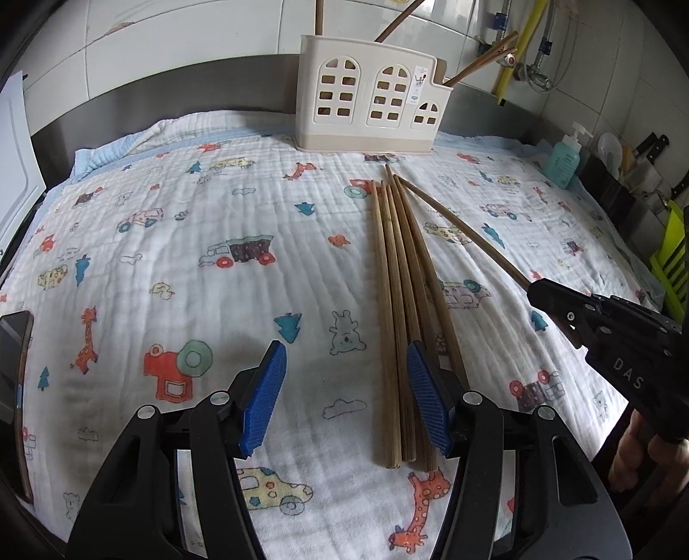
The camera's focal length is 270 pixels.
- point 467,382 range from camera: 131 millimeters
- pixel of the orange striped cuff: not in this picture
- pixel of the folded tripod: not in frame
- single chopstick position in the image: 473,236
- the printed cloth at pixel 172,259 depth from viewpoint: 159 millimeters
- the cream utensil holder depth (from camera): 248 millimeters
